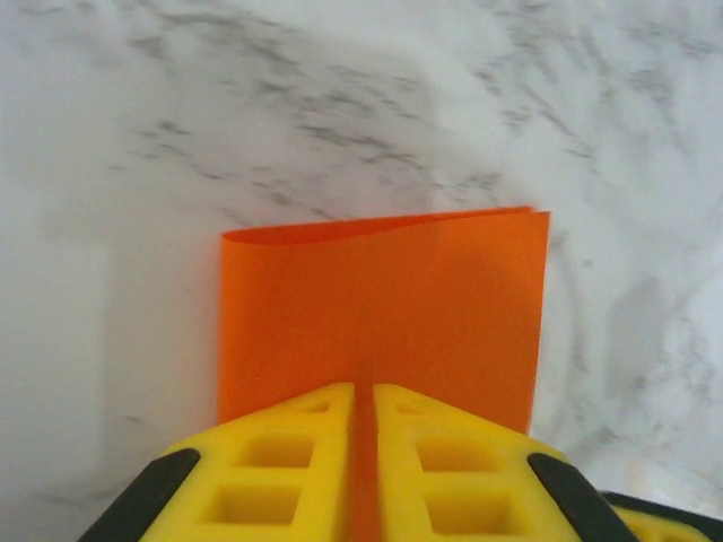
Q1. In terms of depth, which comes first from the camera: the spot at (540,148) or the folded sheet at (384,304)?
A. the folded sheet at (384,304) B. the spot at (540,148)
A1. A

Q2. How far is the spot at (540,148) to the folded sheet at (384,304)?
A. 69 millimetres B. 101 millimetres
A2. A

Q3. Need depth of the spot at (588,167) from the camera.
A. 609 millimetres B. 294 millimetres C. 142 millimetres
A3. C

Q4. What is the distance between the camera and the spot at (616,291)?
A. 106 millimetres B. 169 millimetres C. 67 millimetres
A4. B

